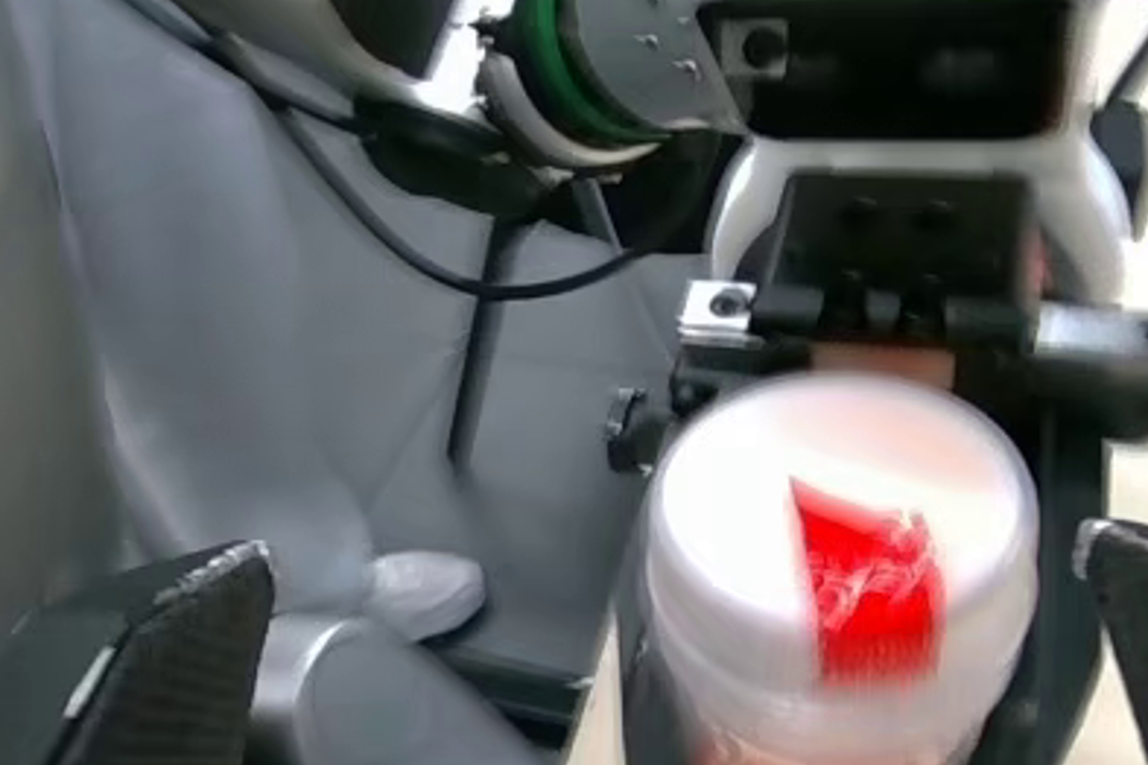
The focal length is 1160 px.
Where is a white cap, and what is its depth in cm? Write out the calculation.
Location: (886, 448)
Edge pixels: (647, 567), (1035, 567)
Size in the image = 1035 - 647 = 388 px
Physical size ≈ 3.5 cm
Depth = focal length × physical size / size in the image = 1160 × 3.5 / 388 = 10.5 cm
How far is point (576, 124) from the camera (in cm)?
32.2
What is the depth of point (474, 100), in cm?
33.5
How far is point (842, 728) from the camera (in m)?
0.102
